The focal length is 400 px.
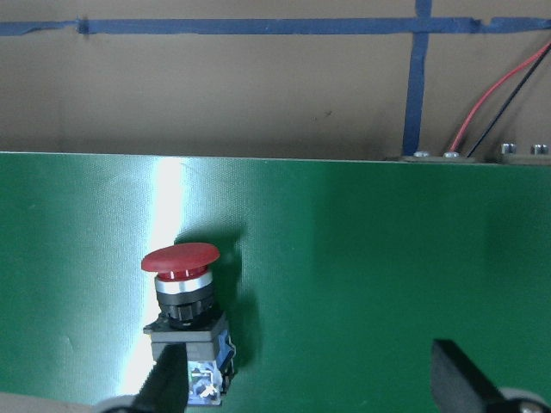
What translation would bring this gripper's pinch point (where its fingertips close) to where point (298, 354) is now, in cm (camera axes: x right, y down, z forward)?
(0.0, 2.3, 5.7)

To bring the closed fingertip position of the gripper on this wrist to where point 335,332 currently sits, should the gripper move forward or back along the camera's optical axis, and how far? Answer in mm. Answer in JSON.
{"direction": "forward", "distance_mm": 53}

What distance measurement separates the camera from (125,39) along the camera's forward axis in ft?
0.94

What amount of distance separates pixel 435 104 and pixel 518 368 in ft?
0.53

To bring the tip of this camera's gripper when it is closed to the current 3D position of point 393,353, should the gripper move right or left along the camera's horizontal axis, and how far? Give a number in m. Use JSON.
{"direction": "right", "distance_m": 0.049}

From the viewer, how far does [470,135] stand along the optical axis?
257 millimetres

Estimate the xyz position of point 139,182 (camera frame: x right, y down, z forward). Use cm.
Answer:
(-7.6, -1.3, 22.2)

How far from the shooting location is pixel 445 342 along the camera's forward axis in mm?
140

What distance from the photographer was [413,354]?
207 mm

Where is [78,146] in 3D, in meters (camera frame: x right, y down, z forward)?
(-0.150, -0.045, 0.302)

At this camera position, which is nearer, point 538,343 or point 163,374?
point 163,374

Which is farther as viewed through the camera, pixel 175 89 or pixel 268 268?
pixel 175 89

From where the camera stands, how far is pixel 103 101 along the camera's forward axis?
29.6 cm

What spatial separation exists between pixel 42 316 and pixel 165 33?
0.20 m

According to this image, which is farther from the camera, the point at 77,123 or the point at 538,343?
the point at 77,123

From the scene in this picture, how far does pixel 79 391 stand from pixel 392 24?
301 millimetres

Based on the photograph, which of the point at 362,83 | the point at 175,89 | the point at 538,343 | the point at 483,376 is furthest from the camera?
the point at 175,89

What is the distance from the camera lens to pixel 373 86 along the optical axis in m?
0.26

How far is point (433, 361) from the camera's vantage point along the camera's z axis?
0.14 meters

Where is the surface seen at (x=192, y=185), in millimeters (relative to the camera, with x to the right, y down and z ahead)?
(-46, -11, 217)

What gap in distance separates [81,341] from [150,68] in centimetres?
18.8

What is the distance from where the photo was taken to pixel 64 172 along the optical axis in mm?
228

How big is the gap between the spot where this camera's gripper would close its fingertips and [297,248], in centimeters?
6.3

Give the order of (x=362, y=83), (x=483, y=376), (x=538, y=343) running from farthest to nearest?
(x=362, y=83)
(x=538, y=343)
(x=483, y=376)

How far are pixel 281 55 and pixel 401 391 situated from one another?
0.715ft

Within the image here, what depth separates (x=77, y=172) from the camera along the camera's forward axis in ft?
0.74

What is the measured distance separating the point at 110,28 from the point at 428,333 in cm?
28.9
